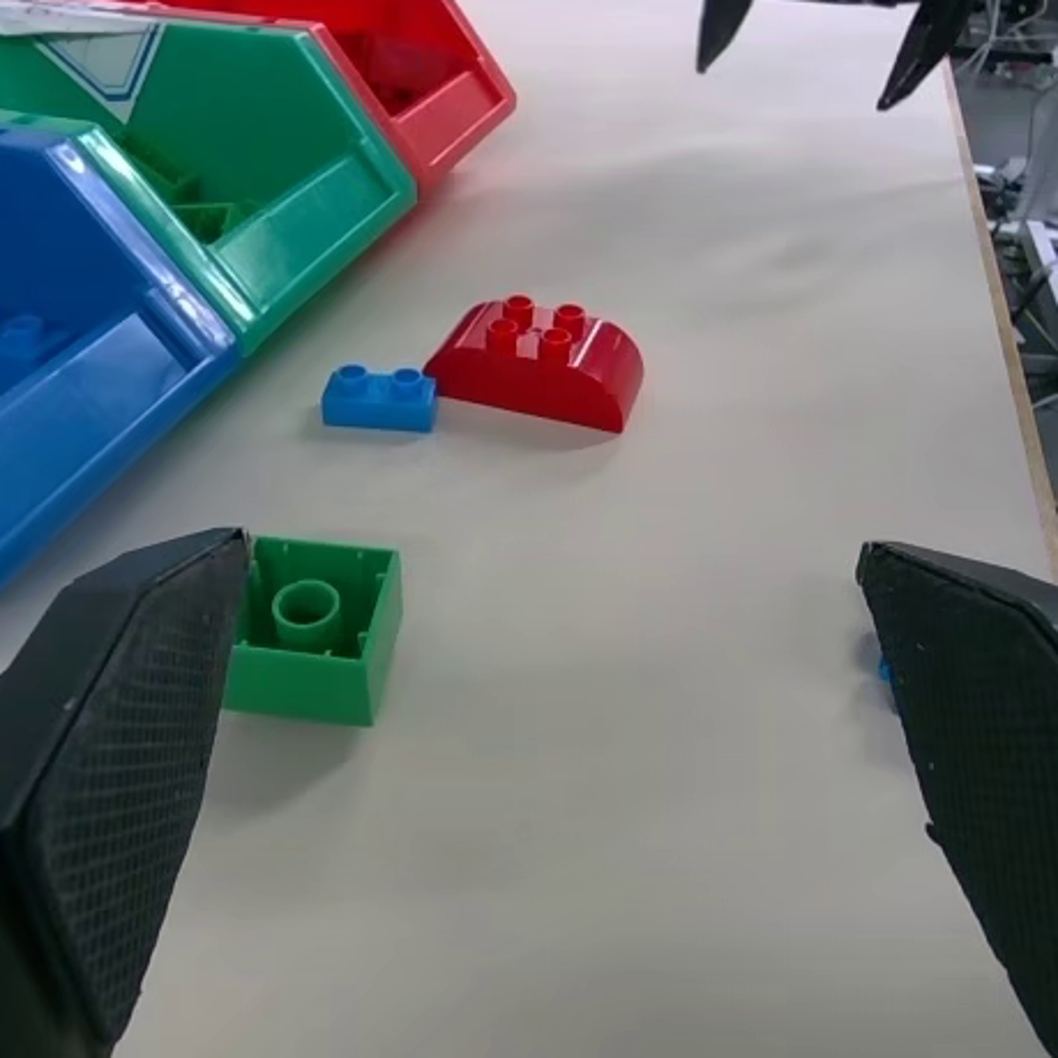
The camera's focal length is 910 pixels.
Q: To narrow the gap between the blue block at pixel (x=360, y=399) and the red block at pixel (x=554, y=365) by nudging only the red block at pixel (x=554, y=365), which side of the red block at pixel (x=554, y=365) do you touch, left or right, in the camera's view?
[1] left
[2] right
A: 2
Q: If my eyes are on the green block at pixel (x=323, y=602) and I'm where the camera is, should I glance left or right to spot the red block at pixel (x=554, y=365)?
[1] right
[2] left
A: 1
